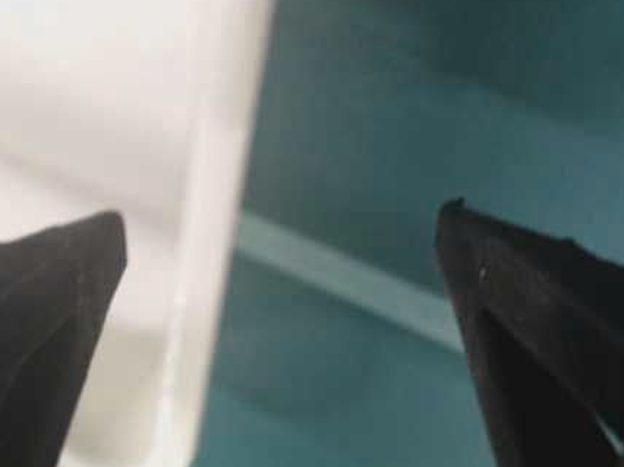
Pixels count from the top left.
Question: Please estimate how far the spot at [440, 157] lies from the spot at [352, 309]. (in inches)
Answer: Measured point to point, the spot at [440, 157] and the spot at [352, 309] are 2.0in apart.

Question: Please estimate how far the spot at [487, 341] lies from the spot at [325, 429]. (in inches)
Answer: Measured point to point, the spot at [487, 341] and the spot at [325, 429] are 5.3in apart.

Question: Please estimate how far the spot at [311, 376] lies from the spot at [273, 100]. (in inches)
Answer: Measured point to point, the spot at [311, 376] and the spot at [273, 100] are 3.2in apart.

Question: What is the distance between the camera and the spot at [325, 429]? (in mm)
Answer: Looking through the camera, the spot at [325, 429] is about 268mm away.

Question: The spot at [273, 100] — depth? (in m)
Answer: The camera is separated from the spot at [273, 100] by 0.223m.

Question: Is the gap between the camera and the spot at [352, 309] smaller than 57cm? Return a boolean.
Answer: True

